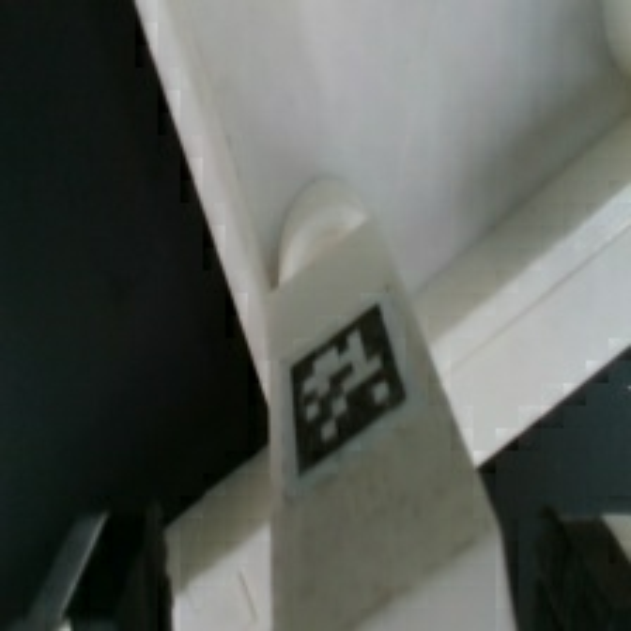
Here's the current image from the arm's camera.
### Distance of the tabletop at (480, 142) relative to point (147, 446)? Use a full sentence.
The Euclidean distance from point (147, 446) to the tabletop at (480, 142) measures 13.1 centimeters.

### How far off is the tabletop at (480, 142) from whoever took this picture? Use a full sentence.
The distance between the camera and the tabletop at (480, 142) comes out to 14.6 centimeters.

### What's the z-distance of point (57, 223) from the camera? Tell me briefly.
Along the camera's viewing axis, point (57, 223) is 14.7 centimeters out.

